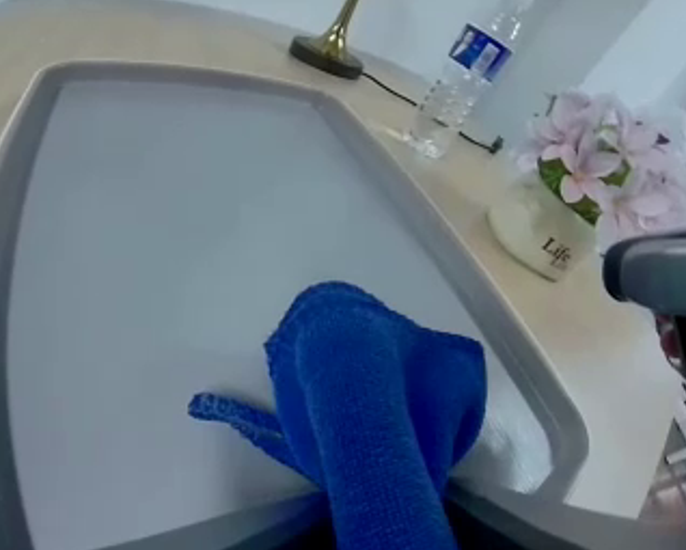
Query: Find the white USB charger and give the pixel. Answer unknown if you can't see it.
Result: unknown
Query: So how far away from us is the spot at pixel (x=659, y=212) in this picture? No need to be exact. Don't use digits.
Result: One hundred ninety-six millimetres
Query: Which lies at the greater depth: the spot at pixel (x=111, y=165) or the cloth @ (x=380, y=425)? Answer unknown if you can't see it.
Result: The spot at pixel (x=111, y=165)
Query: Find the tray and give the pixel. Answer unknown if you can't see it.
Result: (x=145, y=253)
